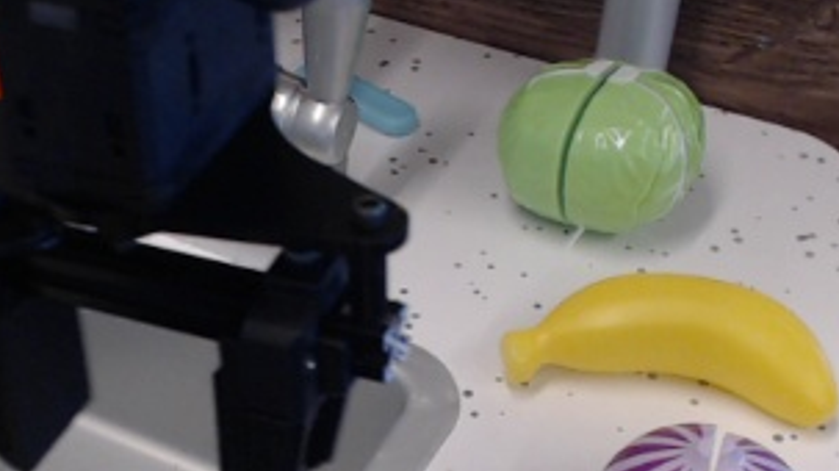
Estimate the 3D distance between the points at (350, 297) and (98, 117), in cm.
4.9
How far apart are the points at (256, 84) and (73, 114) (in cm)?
3.9
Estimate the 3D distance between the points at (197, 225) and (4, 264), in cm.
5.0
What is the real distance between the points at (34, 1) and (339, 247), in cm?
5.8
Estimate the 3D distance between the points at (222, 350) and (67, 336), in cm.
6.3
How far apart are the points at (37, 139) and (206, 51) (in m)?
0.03
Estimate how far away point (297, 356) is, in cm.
26.8
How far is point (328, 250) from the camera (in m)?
0.27
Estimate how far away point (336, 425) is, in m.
0.30
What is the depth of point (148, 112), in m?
0.26
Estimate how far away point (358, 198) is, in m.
0.26
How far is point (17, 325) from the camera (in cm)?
31.2
